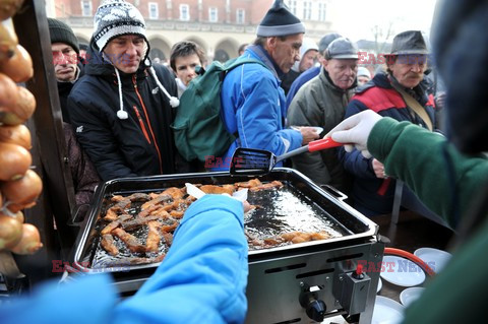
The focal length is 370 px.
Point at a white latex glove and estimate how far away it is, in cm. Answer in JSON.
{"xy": [355, 131], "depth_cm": 87.6}
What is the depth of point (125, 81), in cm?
128.4
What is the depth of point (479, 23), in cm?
34.1
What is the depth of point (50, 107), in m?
0.712
